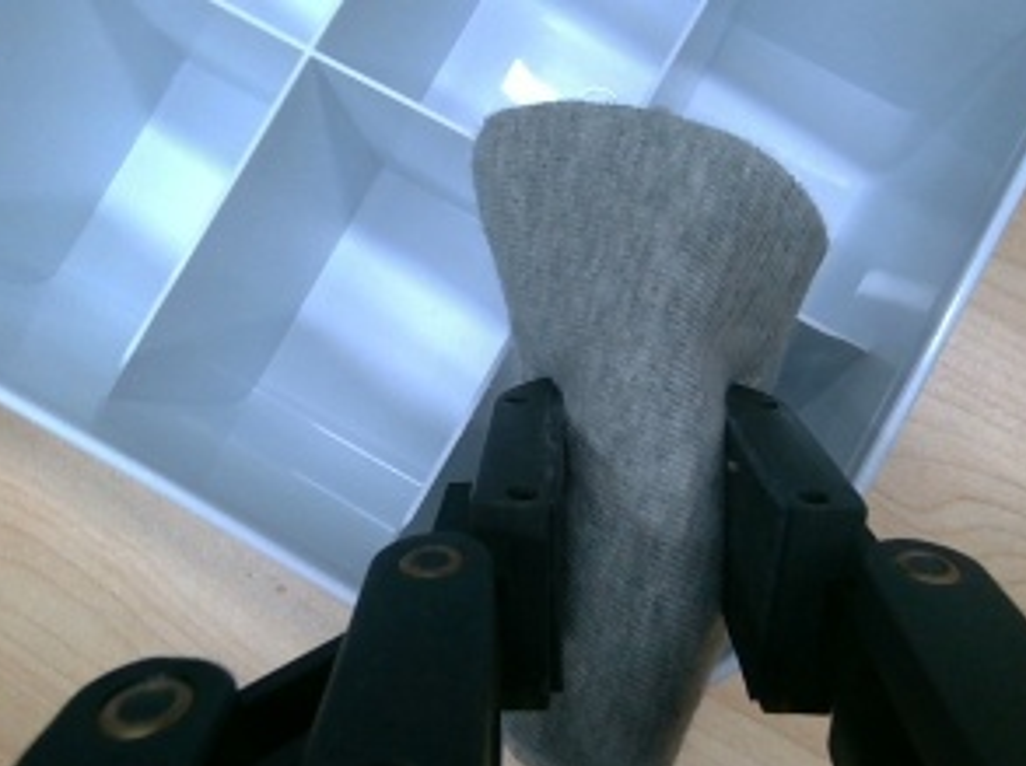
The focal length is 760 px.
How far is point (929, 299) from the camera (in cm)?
12.7
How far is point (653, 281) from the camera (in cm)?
9.1
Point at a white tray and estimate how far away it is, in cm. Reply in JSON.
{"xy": [159, 232], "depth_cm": 19.9}
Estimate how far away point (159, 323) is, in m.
0.147
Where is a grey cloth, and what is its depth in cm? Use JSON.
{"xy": [653, 229], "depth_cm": 9.0}
